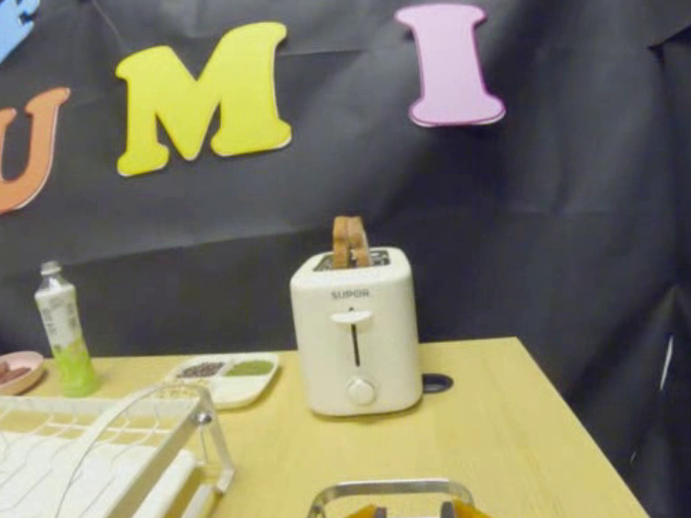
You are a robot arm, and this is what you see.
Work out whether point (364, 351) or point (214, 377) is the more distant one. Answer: point (214, 377)
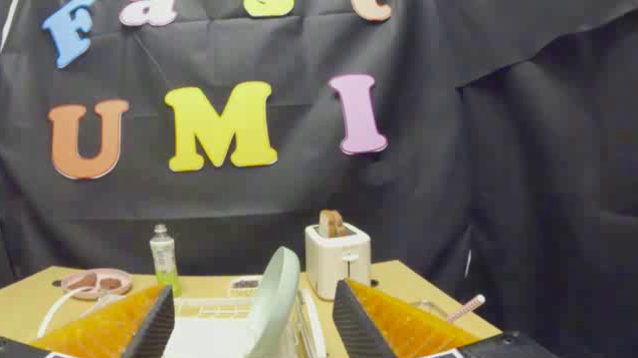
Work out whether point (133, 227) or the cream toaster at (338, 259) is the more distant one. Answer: point (133, 227)
